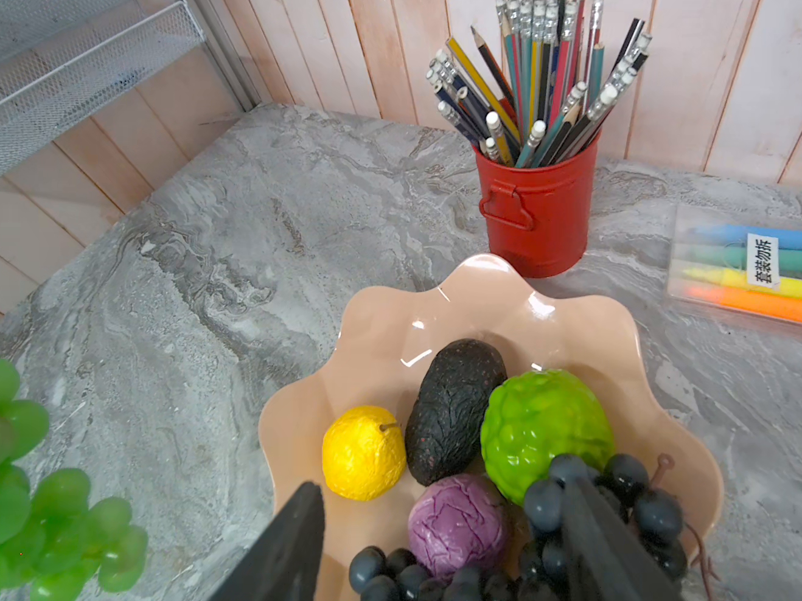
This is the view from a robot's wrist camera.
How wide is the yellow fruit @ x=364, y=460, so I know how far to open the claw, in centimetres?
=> roughly 4.9 cm
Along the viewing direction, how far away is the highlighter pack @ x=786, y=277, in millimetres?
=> roughly 297 mm
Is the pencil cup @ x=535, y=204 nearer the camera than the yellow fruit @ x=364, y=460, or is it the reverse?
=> the yellow fruit
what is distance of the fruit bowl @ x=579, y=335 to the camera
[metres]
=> roughly 0.272 m
